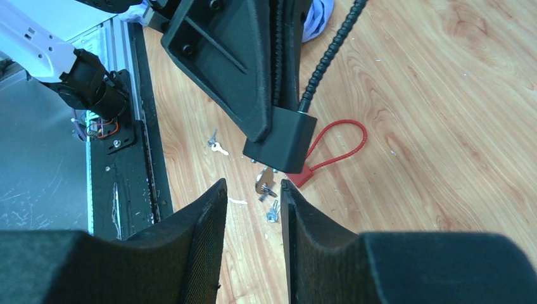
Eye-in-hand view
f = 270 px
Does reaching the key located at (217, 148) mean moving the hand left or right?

From what I can see, left.

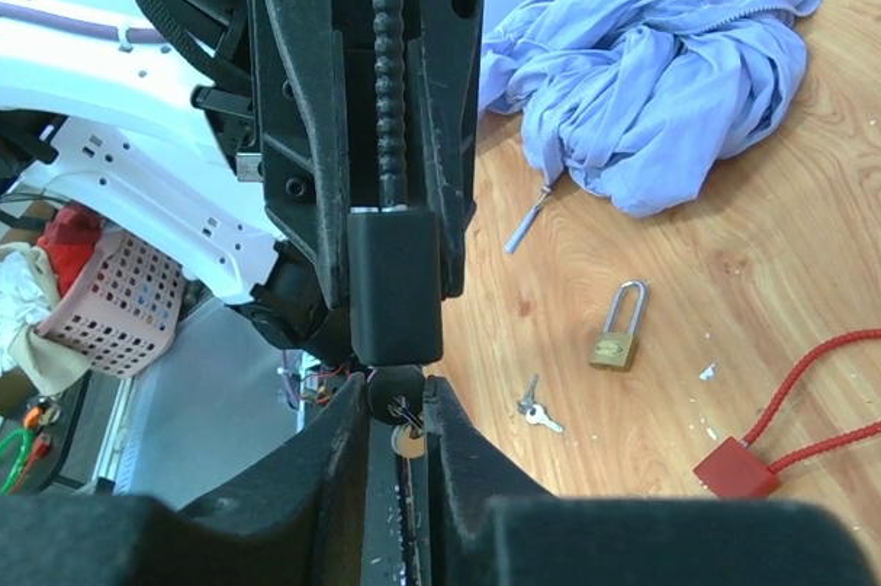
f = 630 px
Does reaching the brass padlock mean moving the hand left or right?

From what I can see, right.

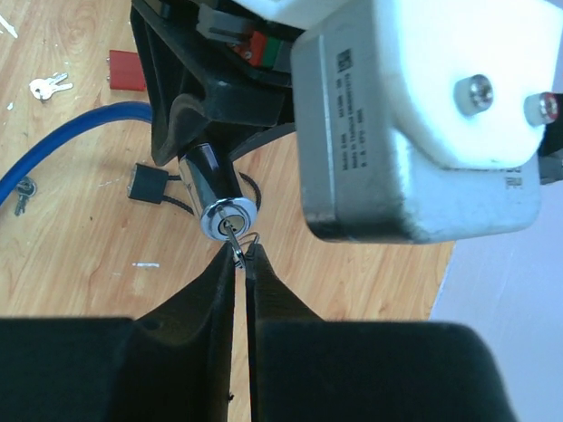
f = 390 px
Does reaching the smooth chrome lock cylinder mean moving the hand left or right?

From what I can see, left.

